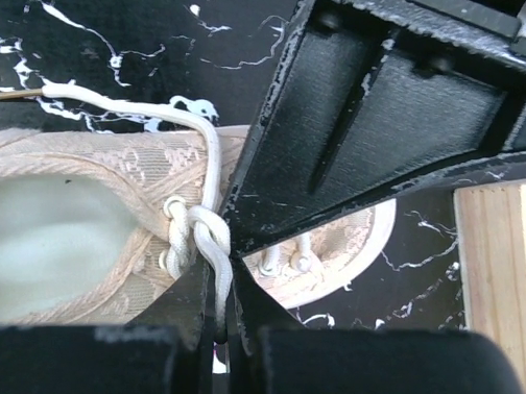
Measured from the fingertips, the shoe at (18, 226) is 7 cm away.
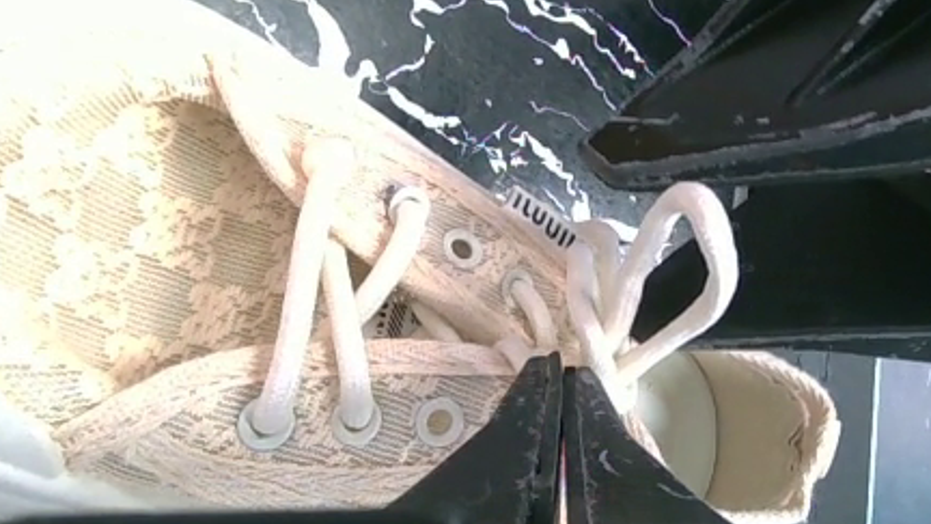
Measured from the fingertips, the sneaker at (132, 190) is 8 cm away.
